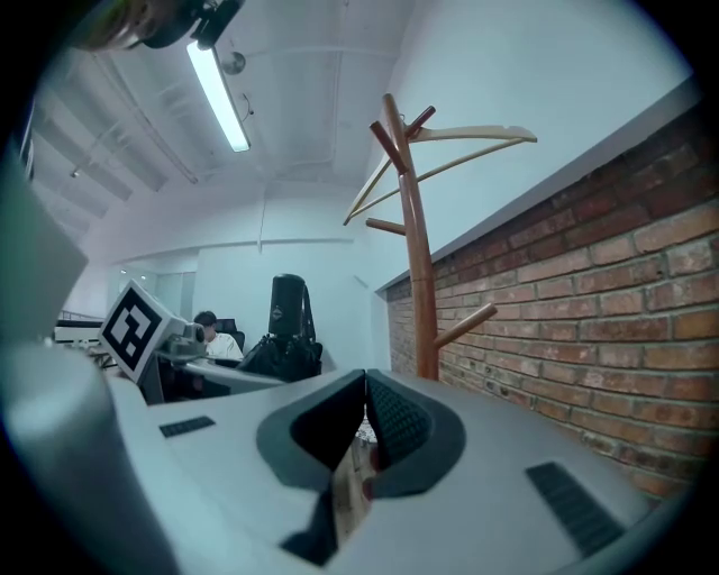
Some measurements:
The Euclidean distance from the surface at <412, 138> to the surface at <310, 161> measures 8 ft.
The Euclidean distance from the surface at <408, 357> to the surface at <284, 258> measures 6 ft.
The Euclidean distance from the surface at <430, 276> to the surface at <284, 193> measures 9 ft.
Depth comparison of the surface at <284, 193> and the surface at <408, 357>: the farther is the surface at <284, 193>.
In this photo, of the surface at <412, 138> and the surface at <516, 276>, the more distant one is the surface at <516, 276>.
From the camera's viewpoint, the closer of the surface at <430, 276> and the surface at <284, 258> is the surface at <430, 276>.
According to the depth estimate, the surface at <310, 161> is 7 ft from the camera.
